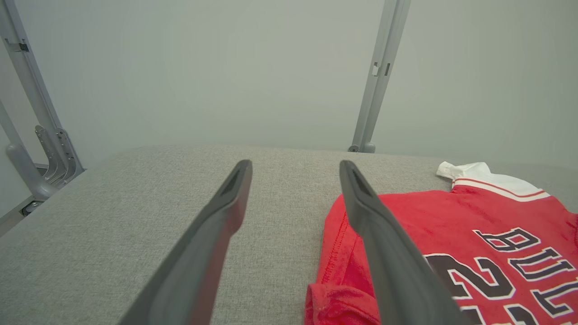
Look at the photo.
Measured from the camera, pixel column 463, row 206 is 0.284 m away.
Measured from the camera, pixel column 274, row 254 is 0.221 m away.
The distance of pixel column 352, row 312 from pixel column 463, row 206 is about 0.229 m.
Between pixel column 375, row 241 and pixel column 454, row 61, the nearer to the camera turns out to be pixel column 375, row 241.
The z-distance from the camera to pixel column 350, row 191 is 0.088 m.
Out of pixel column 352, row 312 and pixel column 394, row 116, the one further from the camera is pixel column 394, row 116.
